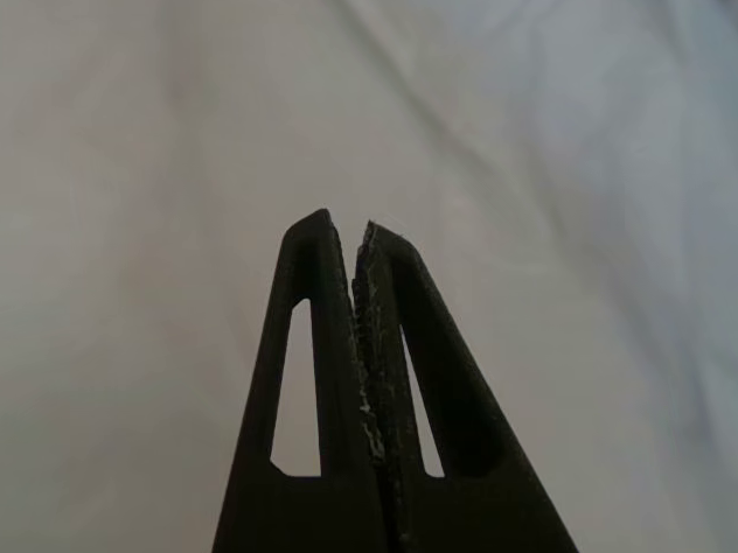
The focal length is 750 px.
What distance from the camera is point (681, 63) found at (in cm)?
27.1

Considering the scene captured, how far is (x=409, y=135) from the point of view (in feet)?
1.215

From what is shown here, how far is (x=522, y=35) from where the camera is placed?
31.8 centimetres

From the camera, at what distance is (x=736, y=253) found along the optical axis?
0.802 ft

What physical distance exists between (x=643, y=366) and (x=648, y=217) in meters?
0.052

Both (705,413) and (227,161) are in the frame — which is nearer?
(705,413)

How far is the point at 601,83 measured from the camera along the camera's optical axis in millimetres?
289

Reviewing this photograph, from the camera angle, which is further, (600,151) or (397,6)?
(397,6)

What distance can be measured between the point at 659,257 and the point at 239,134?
206 millimetres

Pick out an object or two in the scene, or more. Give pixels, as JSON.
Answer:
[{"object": "white cloth", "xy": [14, 267]}]

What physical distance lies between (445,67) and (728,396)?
0.195 meters

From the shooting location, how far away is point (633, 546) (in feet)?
0.806

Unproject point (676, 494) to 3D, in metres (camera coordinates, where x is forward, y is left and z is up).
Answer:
(0.251, -0.099, -0.071)

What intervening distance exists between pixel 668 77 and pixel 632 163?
32 mm

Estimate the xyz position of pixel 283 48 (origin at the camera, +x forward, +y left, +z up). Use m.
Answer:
(0.413, 0.048, 0.126)

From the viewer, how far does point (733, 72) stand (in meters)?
0.259

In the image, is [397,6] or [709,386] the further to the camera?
[397,6]

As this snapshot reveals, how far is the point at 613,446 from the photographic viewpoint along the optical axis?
0.263 meters
